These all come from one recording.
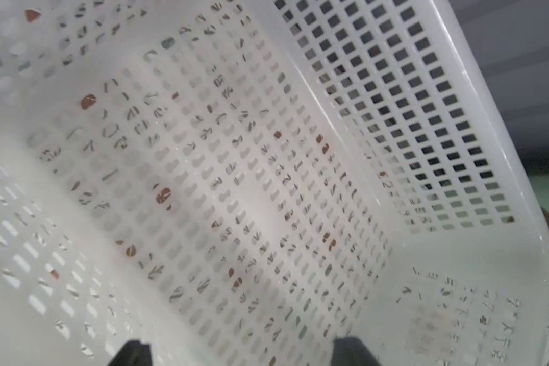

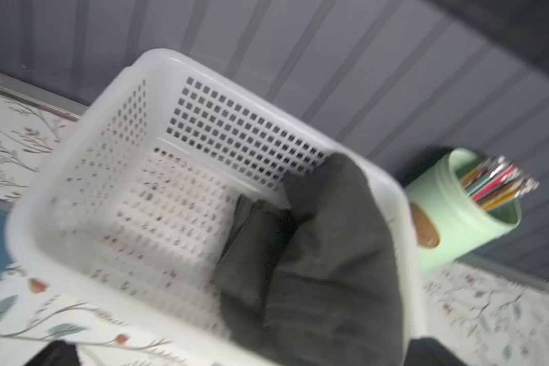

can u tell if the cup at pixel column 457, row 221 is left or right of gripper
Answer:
right
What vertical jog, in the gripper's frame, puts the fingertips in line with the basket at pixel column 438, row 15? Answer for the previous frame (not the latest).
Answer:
69 millimeters up
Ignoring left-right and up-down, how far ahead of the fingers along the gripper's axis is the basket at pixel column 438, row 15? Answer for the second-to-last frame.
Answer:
153 millimeters
